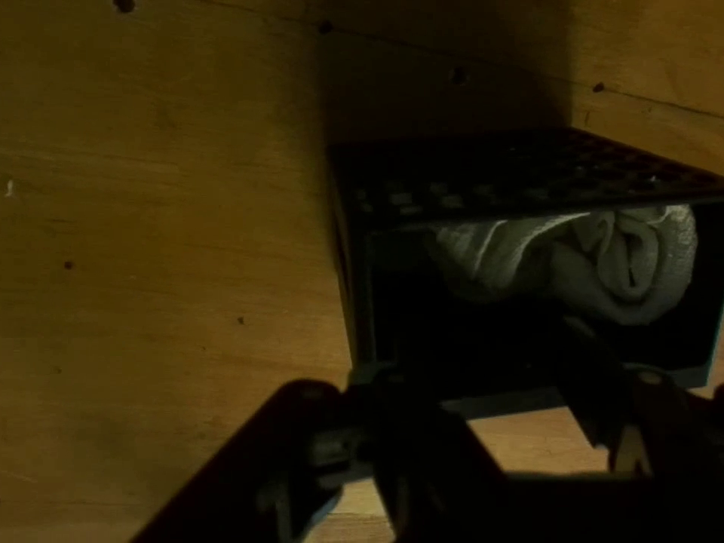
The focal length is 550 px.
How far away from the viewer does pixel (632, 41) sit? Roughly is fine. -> 28 centimetres
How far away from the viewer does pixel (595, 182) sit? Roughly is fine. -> 19 centimetres
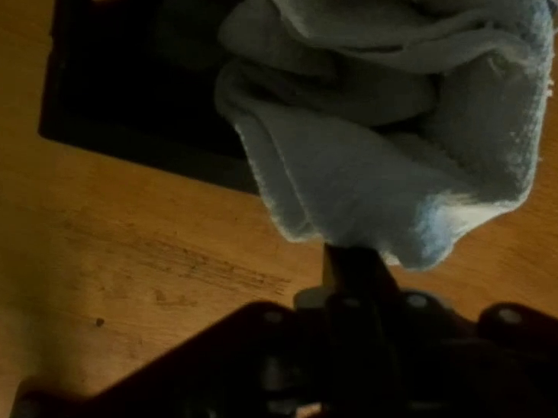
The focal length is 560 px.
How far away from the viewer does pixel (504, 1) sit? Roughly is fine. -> 15 centimetres
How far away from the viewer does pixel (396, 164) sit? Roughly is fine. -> 17 centimetres
